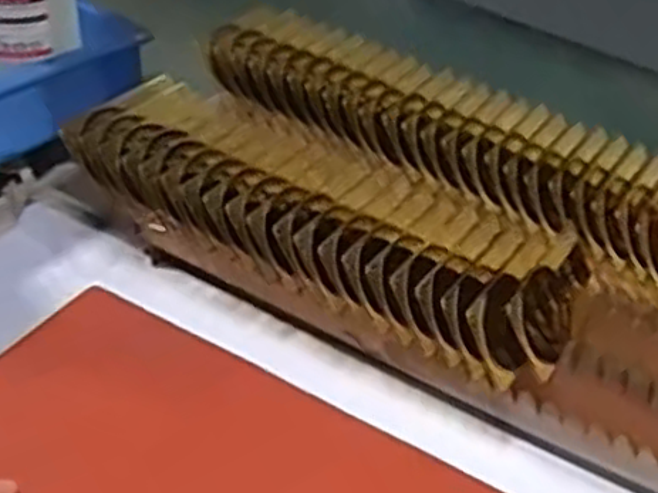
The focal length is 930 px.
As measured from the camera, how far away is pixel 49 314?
60.4 cm

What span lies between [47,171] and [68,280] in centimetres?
13.5

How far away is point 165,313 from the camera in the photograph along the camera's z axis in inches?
24.10

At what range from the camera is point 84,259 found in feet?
2.180

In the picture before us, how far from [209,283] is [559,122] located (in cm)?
25.7

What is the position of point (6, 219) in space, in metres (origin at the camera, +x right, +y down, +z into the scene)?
(-0.222, -0.018, 0.691)

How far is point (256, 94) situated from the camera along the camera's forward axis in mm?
671

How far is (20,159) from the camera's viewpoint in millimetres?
717

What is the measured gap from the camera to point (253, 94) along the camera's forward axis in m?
0.673

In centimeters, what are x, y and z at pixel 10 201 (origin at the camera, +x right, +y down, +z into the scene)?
(-22.5, -3.1, 71.0)

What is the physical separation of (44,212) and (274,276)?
242 mm

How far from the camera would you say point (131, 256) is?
2.180ft

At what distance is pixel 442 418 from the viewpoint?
540 mm

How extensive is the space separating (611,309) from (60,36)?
1.418ft

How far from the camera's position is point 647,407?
0.469m

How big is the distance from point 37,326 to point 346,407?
0.647 ft

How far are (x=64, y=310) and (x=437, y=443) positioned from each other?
24.6 cm

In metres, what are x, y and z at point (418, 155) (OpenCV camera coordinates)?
(0.059, -0.058, 0.604)
